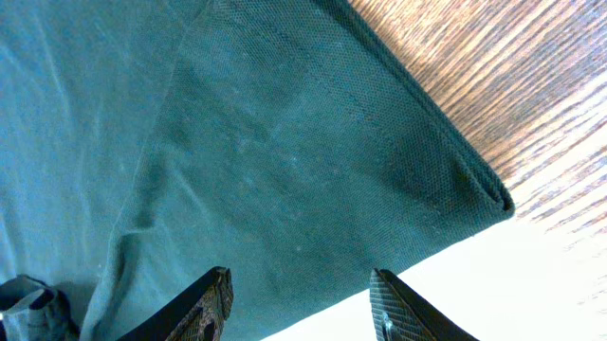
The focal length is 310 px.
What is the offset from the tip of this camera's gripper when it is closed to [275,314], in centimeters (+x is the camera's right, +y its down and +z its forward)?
(-1.4, 5.0, 8.4)

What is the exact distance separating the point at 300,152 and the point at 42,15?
186 millimetres

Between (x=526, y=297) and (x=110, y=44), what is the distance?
0.227 metres

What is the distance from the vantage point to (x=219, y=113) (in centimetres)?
14.8

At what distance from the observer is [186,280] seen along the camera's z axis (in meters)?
0.211

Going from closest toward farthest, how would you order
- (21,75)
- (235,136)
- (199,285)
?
(199,285)
(235,136)
(21,75)

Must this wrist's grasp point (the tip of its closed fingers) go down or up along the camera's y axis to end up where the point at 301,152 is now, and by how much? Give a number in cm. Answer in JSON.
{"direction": "up", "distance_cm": 4.2}

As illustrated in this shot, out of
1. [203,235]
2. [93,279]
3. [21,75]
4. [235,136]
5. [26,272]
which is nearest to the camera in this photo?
[235,136]

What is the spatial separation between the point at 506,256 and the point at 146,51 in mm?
185

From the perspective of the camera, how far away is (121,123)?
7.28 inches

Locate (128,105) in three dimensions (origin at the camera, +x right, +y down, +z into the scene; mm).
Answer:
(-99, -37, 177)

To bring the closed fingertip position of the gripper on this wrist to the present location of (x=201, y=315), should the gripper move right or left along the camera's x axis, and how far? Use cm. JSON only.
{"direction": "left", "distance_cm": 2.3}

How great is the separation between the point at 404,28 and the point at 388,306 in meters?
0.086

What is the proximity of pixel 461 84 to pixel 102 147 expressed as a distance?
0.691 feet

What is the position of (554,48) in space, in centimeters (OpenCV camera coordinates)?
(7.2, -3.4, 8.7)

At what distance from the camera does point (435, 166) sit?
4.34 inches

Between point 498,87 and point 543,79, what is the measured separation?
1.1cm

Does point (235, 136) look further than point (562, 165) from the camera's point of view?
Yes

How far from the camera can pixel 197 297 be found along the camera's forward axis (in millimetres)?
71

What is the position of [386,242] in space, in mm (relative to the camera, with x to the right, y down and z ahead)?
(36, 31, 128)

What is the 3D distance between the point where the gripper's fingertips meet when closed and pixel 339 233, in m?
0.048

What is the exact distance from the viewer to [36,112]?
8.90 inches

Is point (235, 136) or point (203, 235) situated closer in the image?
point (235, 136)

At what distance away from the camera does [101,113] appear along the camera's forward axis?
191mm

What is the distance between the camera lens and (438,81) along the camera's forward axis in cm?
10.2

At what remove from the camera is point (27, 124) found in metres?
0.238
